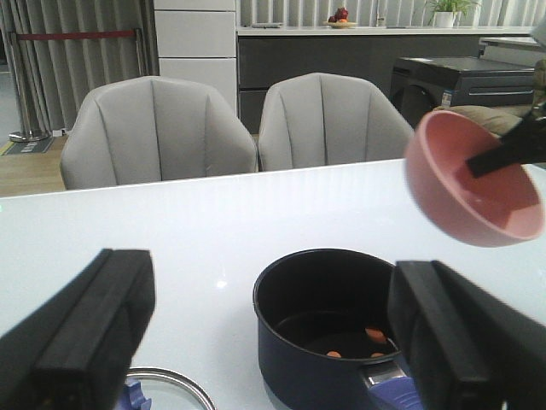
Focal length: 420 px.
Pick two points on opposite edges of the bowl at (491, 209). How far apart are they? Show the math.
True size ≈ 12.2 cm
Edges: (417, 127), (519, 242)
Size in the image = sqrt((519 - 417)^2 + (242 - 127)^2) = 154 px
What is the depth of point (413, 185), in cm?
35.6
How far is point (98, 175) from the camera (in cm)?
104.8
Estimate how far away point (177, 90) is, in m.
1.164
